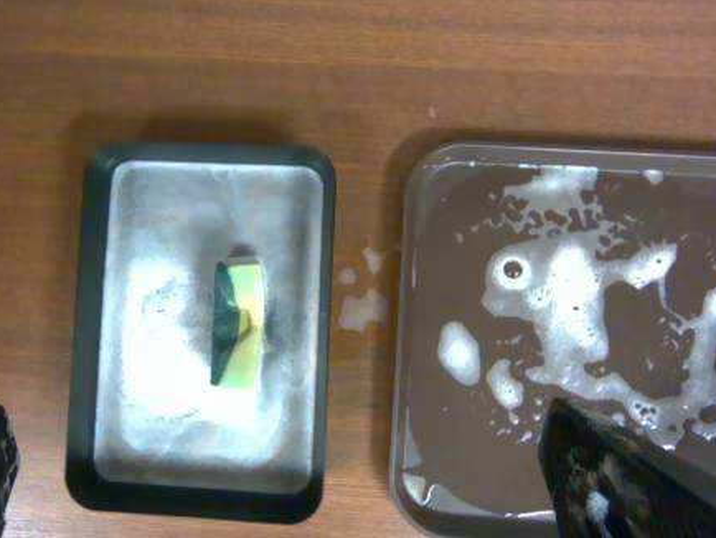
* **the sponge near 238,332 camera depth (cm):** 38
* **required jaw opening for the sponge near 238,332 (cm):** 4
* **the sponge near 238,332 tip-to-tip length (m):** 0.09
